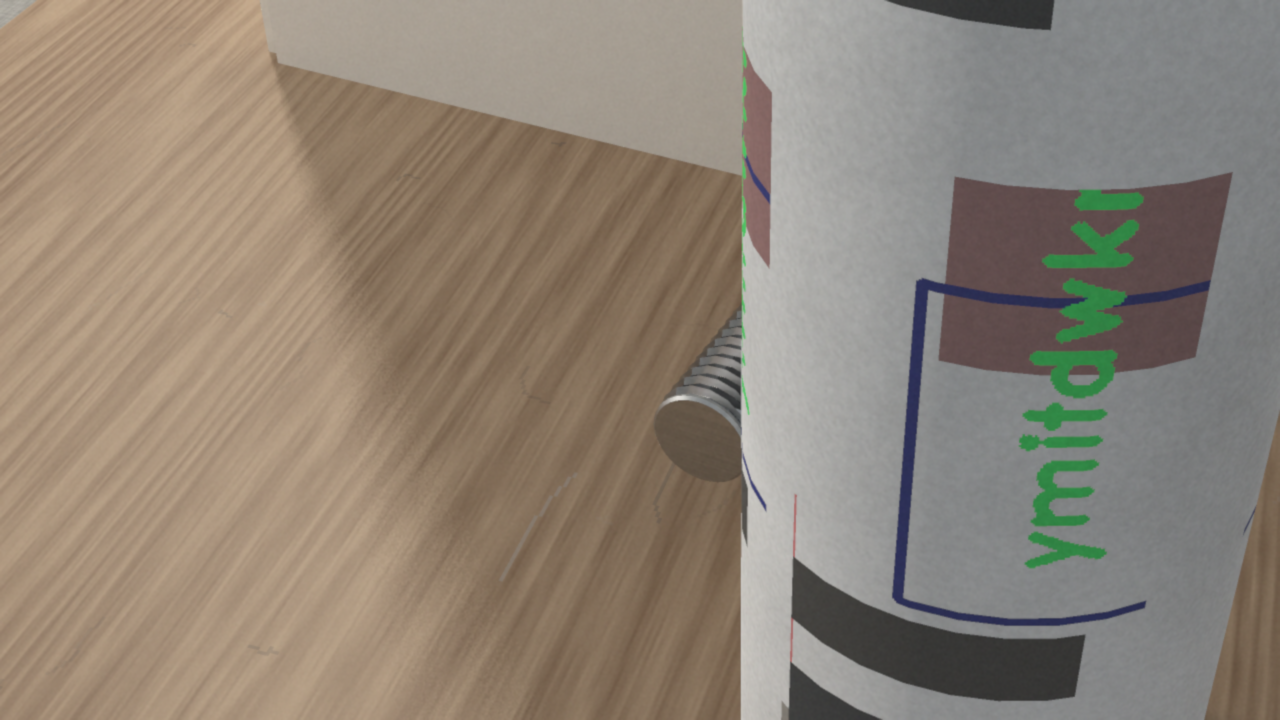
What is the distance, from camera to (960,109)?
0.13 m

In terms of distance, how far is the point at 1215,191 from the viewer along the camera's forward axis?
5.42 inches

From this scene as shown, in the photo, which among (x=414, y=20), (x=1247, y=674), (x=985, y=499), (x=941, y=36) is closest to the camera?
(x=941, y=36)

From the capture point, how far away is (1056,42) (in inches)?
5.06

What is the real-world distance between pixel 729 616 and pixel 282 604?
0.214 feet

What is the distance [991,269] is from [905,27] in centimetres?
2.1

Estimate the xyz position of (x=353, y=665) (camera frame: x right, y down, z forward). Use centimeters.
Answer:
(-4.0, 4.3, 24.9)

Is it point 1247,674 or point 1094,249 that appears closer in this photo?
point 1094,249

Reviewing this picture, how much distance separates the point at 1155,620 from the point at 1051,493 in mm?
23

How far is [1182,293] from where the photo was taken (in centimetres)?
14.3

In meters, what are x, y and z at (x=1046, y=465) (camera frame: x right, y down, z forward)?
(0.035, 0.009, 0.153)

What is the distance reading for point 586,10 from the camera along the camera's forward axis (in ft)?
1.12

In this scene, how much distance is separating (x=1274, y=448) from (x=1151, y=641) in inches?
4.72

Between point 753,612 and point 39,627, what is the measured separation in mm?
119

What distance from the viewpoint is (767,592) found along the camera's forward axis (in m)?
0.18

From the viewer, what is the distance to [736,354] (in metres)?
0.26

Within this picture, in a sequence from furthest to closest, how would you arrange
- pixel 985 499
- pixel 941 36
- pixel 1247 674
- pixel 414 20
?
1. pixel 414 20
2. pixel 1247 674
3. pixel 985 499
4. pixel 941 36

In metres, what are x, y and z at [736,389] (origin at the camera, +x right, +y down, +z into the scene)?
(0.014, 0.004, 0.254)

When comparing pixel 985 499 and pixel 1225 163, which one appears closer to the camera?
pixel 1225 163

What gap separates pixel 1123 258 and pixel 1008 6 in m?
0.02

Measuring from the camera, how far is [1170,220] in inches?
5.44

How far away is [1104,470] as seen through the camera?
154 mm
